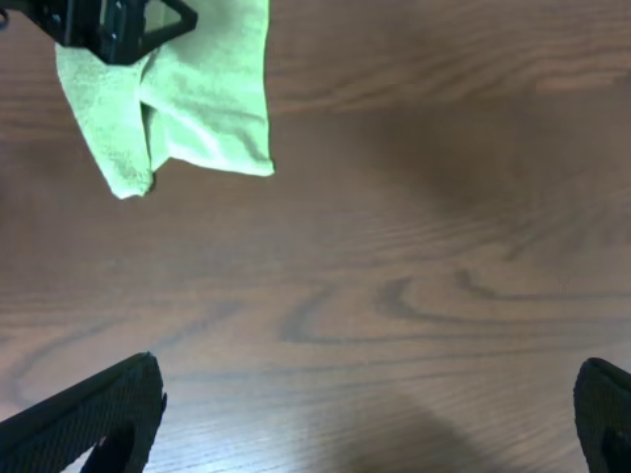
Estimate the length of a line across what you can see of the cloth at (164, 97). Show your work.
Real span ≈ 17.8 cm
Endpoints: (73, 112), (263, 82)
Span in pixels = √((263 − 73)² + (112 − 82)²) = 192 px
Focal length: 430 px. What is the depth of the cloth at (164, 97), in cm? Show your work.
Distance from the camera = focal length × real span ÷ span in pixels = 430 × 17.8 ÷ 192 = 39.9 cm
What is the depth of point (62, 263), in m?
0.377
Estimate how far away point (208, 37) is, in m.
0.430
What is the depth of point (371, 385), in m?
0.383
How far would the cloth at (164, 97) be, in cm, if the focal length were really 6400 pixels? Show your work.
Distance from the camera = focal length × real span ÷ span in pixels = 6400 × 17.8 ÷ 192 = 593.3 cm
